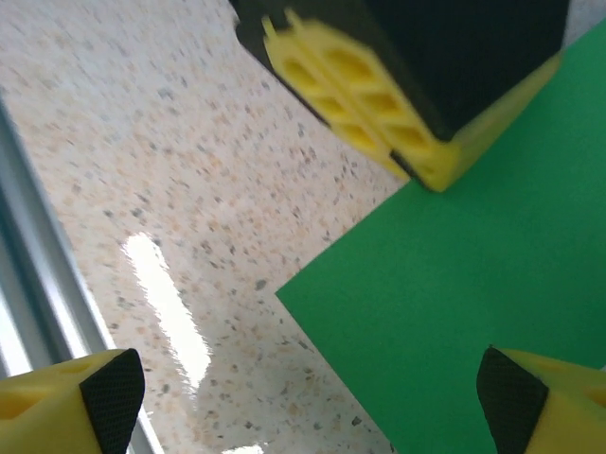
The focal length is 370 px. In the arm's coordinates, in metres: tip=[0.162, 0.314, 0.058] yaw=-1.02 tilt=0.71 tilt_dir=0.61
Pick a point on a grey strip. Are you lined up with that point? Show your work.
Grey strip: at (29, 284)
Going straight down, the gripper lands at: (316, 353)
Error right in the image ≈ -0.124 m
Error up in the image ≈ 0.028 m
Image right, in the arm's axes = (cos(yaw), sin(yaw)) = (cos(-1.02), sin(-1.02)) = (0.523, -0.852)
Image up, in the arm's axes = (-sin(yaw), cos(yaw)) = (0.852, 0.523)
Move = error right * image right + error up * image up = -0.124 * (0.523, -0.852) + 0.028 * (0.852, 0.523) = (-0.041, 0.120) m
New position = tip + move = (0.162, 0.314) + (-0.041, 0.120) = (0.121, 0.434) m
Length of the move = sqrt((-0.041)^2 + 0.120^2) = 0.127 m
Lined up (within 0.02 m)? 0.127 >= 0.02, so no
